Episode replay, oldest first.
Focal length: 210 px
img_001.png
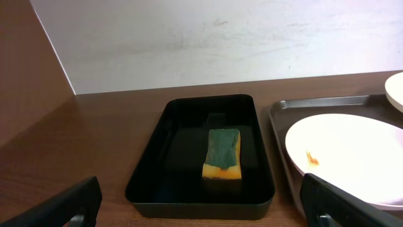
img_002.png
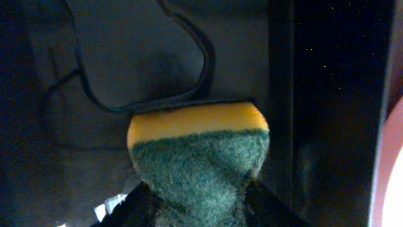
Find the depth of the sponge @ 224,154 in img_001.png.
approximately 0.310 m
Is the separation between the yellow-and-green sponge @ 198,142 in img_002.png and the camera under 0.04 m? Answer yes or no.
no
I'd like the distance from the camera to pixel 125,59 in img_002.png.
approximately 0.094 m
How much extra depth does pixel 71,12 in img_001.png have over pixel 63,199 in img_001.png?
approximately 0.499 m
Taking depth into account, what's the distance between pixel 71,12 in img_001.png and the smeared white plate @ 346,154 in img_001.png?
approximately 0.733 m
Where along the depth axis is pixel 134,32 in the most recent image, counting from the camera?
approximately 0.092 m
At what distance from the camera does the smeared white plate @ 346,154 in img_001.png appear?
approximately 0.314 m
